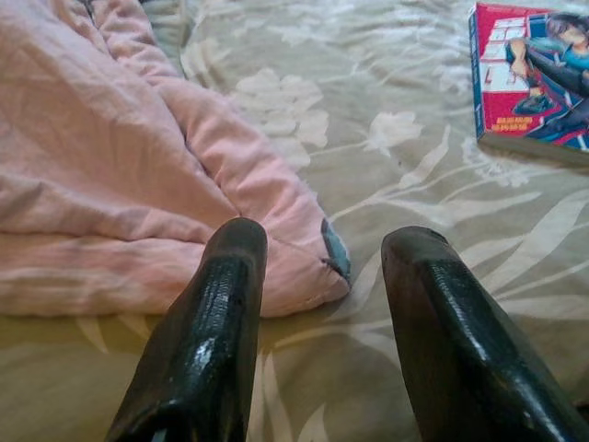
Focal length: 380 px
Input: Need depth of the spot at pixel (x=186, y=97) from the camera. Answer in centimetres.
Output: 25.3 centimetres.
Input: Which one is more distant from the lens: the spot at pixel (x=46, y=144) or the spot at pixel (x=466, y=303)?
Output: The spot at pixel (x=46, y=144).
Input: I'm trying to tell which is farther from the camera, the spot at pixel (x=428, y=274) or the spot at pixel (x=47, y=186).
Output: The spot at pixel (x=47, y=186).
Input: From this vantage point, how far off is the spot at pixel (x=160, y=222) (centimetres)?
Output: 21.3 centimetres.
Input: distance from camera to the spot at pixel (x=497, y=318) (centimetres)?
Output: 6.3 centimetres.
